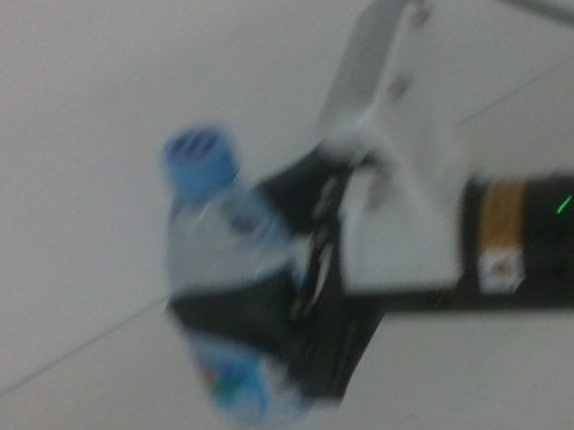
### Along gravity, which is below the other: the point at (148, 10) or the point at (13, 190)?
The point at (13, 190)

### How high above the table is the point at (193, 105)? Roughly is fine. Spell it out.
Thirteen centimetres

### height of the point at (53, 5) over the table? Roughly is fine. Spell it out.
Twenty-three centimetres

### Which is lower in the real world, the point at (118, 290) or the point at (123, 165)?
The point at (118, 290)

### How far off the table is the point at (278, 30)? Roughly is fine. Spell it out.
Sixteen centimetres

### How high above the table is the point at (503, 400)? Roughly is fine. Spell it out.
Zero centimetres

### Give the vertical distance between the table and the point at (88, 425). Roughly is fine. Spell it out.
Zero centimetres

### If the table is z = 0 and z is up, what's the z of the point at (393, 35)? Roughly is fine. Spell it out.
Twenty-seven centimetres

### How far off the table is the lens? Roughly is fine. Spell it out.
Forty-four centimetres

